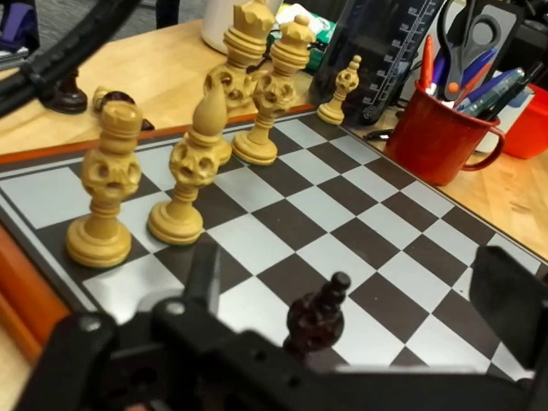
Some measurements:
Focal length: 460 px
Pixel column 354, row 229 — depth?
(1) 154.8 centimetres
(2) 70.9 centimetres
(3) 32.4 centimetres
(3) 32.4 centimetres
Which is closest to the camera between pixel column 35, row 327 and the chess board located at column 292, row 255?
(1) pixel column 35, row 327
(2) the chess board located at column 292, row 255
(1) pixel column 35, row 327
closer one? pixel column 212, row 399 / the red mug located at column 438, row 134
(1) the red mug located at column 438, row 134
(2) pixel column 212, row 399
(2) pixel column 212, row 399
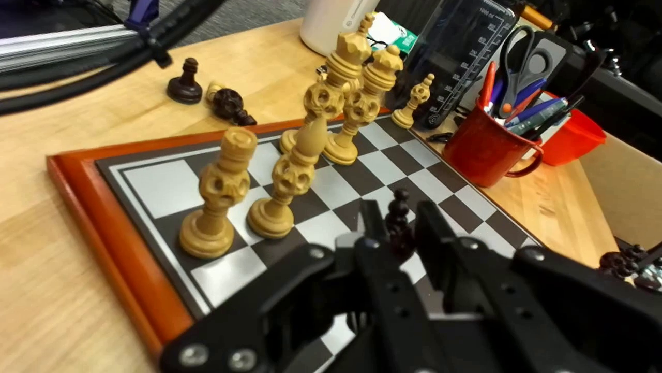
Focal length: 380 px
The tall bottle located at column 454, row 62 — depth?
(1) 22.8 centimetres
(2) 93.0 centimetres
(3) 11.3 centimetres
(4) 46.0 centimetres
(4) 46.0 centimetres
Which is closest to the camera between pixel column 181, row 166 and the chess board located at column 132, row 259?
(1) pixel column 181, row 166
(2) the chess board located at column 132, row 259
(2) the chess board located at column 132, row 259
closer one? pixel column 394, row 100 / pixel column 571, row 154
(1) pixel column 571, row 154
(2) pixel column 394, row 100
(2) pixel column 394, row 100
